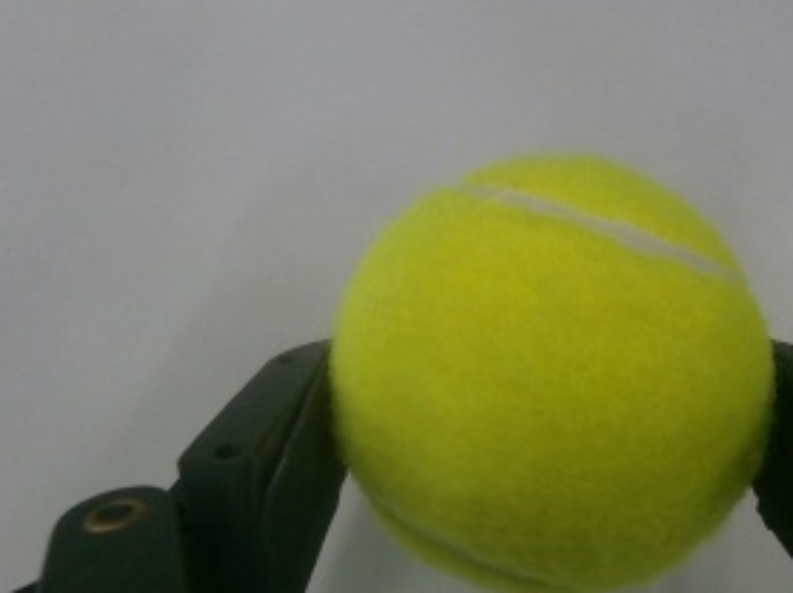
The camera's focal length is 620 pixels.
Side to side, the width of the tennis ball at (551, 349) is about 0.06 m.
Seen from the camera, the tennis ball at (551, 349) lies at a depth of 0.08 m.
